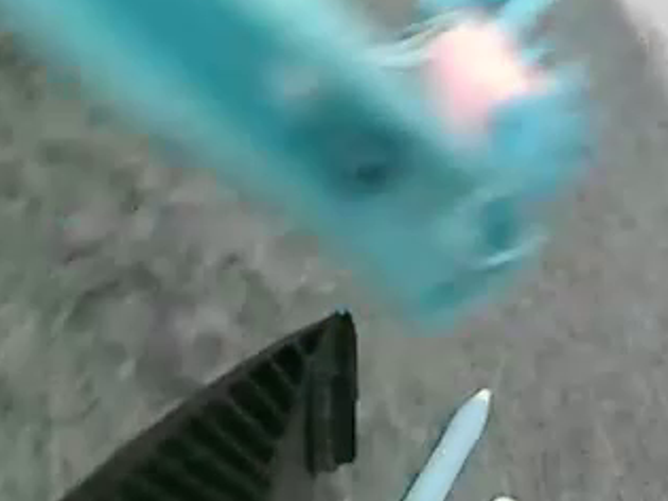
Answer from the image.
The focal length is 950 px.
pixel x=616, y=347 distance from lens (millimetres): 388
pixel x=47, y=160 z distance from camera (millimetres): 278
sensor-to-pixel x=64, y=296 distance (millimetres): 269
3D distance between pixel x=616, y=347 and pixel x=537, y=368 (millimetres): 51
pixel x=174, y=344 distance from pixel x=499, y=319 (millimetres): 128
